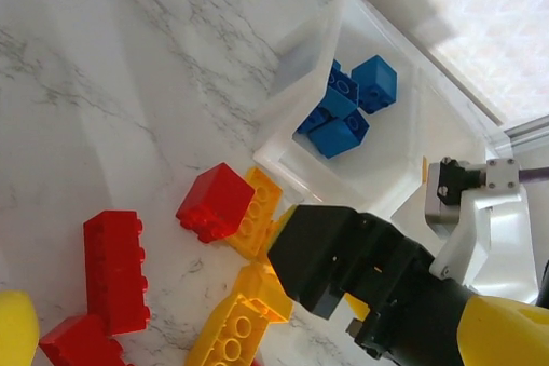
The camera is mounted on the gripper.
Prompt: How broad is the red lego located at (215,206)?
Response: Approximately 42 millimetres.

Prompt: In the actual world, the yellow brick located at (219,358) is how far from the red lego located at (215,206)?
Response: Approximately 92 millimetres.

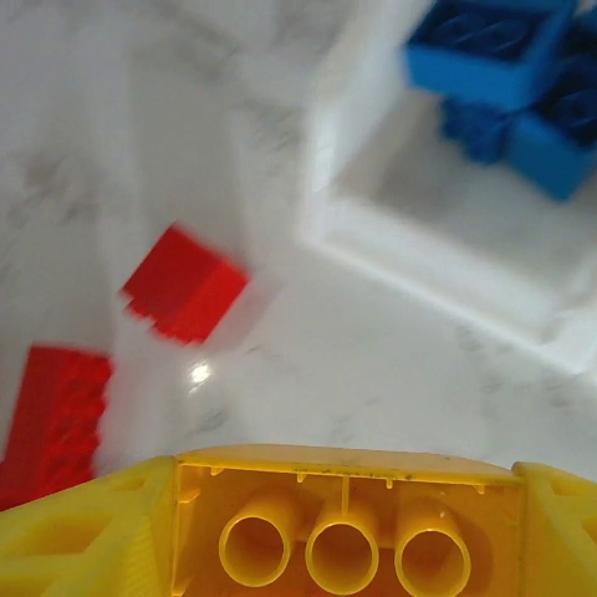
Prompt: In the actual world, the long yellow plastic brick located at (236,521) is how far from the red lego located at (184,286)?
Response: Approximately 132 millimetres.

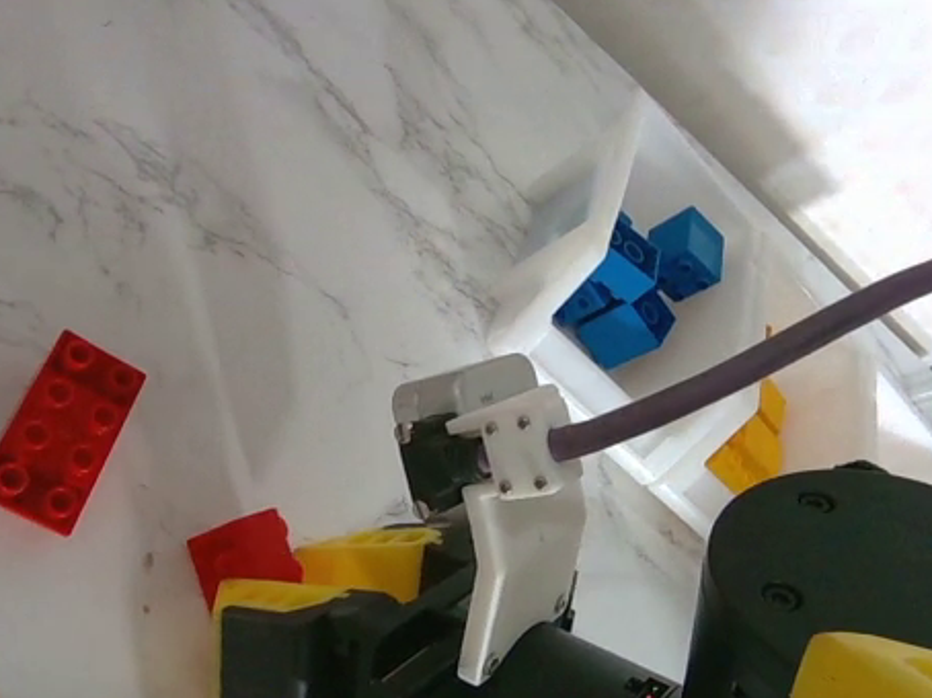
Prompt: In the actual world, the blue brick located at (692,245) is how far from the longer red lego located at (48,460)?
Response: Approximately 363 millimetres.

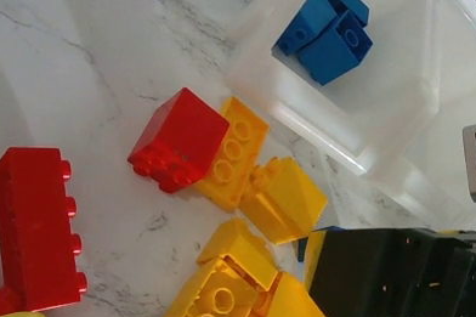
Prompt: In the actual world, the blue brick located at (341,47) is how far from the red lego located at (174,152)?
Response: Approximately 159 millimetres.

